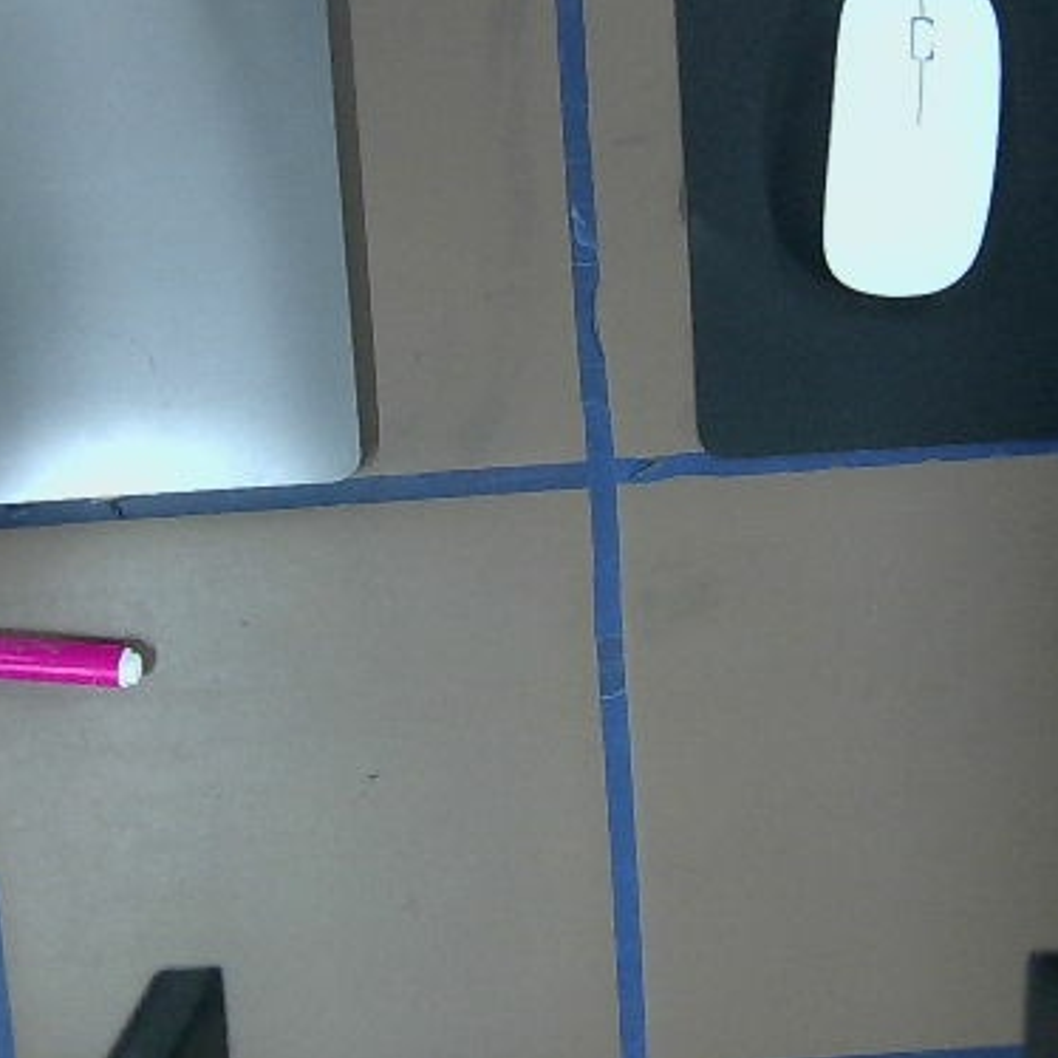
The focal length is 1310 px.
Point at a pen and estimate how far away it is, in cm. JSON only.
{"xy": [83, 663], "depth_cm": 47.3}
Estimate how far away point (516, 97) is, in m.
0.47
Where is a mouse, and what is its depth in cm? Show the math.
Pixel: (915, 106)
Edges: (832, 126), (996, 140)
Span in pixels = sqrt((996 - 832)**2 + (140 - 126)**2) = 165 px
True span ~ 5.7 cm
Depth = focal length * true span / span in pixels = 1310 * 5.7 / 165 = 45.3 cm
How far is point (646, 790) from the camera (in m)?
0.49
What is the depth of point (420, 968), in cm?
50.2
